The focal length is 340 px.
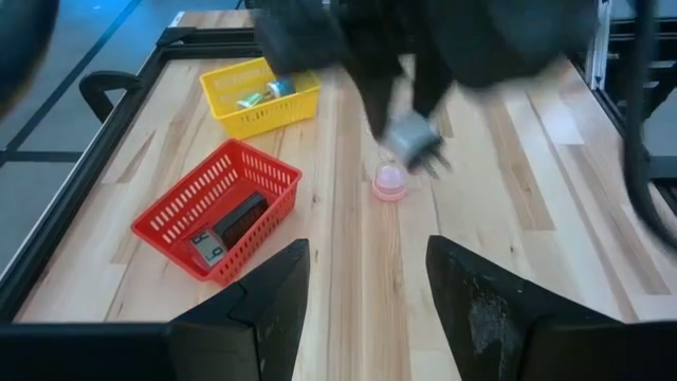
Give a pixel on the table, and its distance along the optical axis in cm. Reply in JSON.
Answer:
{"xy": [365, 238], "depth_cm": 39.1}

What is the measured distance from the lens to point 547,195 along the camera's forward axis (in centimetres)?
41.6

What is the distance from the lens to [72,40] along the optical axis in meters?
2.373

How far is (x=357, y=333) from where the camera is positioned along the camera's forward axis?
0.329m

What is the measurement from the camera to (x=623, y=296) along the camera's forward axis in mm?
339

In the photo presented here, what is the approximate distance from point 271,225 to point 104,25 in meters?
2.968

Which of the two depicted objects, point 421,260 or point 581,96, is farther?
point 581,96

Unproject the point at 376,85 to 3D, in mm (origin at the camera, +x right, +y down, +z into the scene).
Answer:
(20, -61, 193)

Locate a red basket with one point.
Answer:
(217, 221)

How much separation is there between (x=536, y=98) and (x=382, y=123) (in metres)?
0.418

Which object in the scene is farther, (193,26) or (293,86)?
(193,26)

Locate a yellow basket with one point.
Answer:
[259,94]

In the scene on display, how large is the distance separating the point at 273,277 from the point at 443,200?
1.217ft

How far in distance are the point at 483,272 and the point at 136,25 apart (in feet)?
10.103

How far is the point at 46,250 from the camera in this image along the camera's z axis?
0.389 metres

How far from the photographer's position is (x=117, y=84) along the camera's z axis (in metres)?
0.544

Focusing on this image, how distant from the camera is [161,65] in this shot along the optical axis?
613 millimetres

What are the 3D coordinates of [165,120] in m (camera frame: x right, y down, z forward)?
(-0.273, -0.115, 0.531)

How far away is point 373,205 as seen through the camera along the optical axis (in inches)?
16.48

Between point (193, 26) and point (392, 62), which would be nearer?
point (392, 62)
